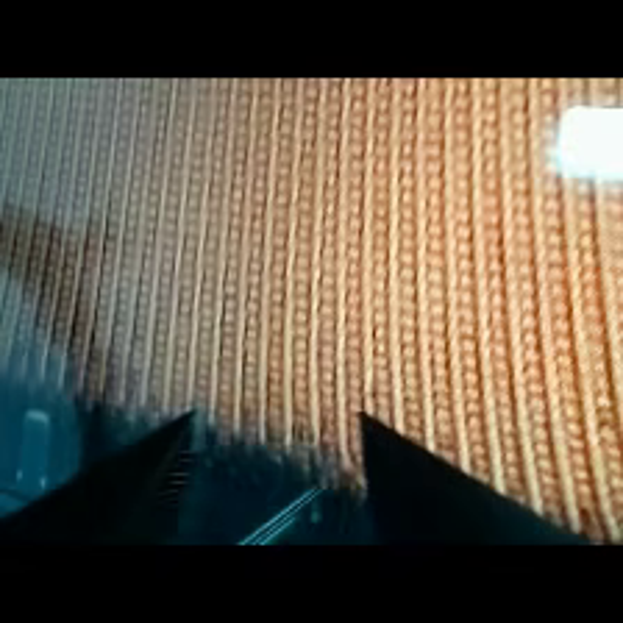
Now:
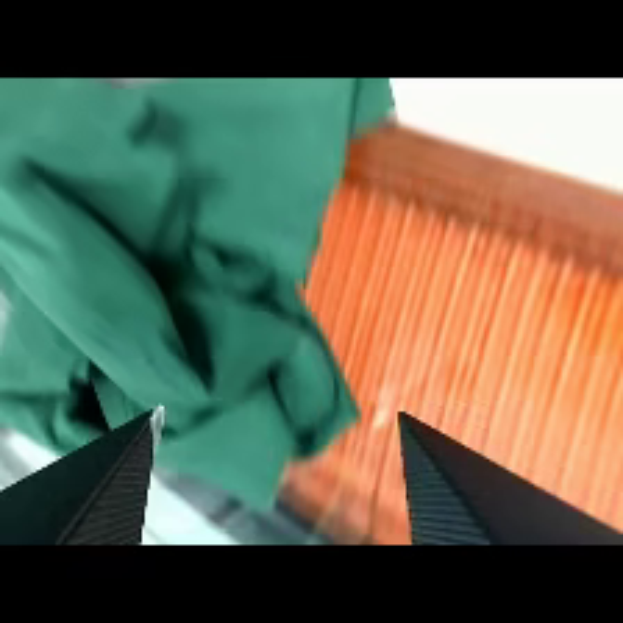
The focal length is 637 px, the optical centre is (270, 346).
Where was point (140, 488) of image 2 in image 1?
on the gripper
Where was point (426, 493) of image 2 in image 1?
on the gripper
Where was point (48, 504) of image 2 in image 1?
on the gripper
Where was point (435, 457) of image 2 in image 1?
on the gripper
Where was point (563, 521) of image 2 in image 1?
on the gripper
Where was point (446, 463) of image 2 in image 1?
on the gripper
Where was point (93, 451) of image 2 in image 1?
on the gripper
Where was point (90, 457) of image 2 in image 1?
on the gripper
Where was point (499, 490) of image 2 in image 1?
on the gripper
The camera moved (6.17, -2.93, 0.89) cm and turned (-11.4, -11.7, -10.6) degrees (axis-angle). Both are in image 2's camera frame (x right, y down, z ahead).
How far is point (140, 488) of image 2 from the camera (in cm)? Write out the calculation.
Match in image 1: it moves with the camera, so can't triangulate
Depth ≈ 18.0 cm
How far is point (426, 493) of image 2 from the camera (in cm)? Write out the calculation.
Match in image 1: it moves with the camera, so can't triangulate
Depth ≈ 17.1 cm
